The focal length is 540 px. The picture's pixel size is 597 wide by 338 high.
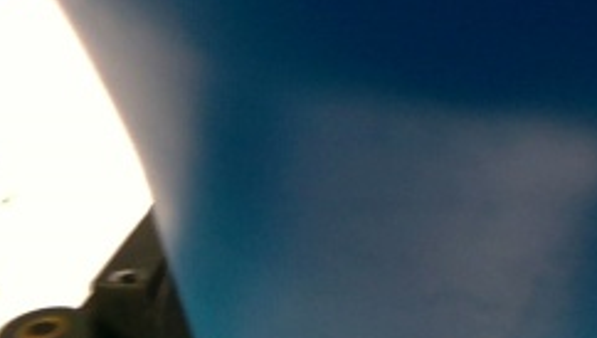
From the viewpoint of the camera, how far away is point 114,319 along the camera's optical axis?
3.01 inches

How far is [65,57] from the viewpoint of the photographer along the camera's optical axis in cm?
29.4

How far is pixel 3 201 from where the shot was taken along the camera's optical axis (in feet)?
0.722

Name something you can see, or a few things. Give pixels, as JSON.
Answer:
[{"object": "bottle", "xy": [477, 208]}]

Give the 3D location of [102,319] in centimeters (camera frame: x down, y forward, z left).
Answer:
(2.2, 7.7, 2.8)

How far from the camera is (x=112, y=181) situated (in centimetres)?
22.5

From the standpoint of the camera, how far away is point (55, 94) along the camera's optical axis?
271 mm

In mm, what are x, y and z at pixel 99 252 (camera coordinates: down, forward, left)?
(31, 198, 74)

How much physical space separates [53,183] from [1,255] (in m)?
0.038

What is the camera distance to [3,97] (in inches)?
10.66

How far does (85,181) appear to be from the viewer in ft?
0.740

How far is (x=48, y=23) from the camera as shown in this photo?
322mm
